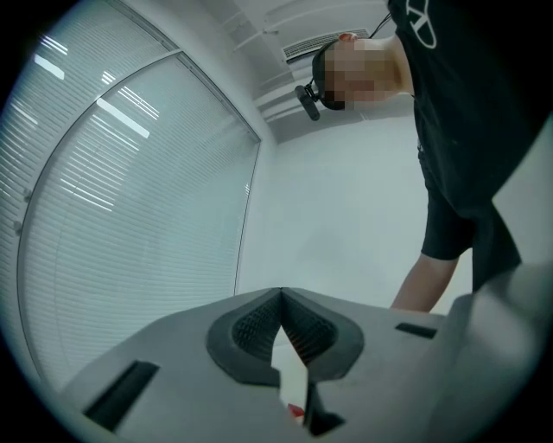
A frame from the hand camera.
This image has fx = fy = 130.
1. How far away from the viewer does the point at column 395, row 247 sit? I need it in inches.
26.1
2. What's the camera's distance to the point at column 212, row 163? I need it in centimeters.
73.5
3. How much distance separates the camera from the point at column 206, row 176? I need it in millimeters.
697
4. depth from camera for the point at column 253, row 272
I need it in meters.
0.954
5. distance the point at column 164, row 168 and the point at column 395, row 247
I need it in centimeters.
137.7
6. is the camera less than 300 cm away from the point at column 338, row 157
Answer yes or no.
yes
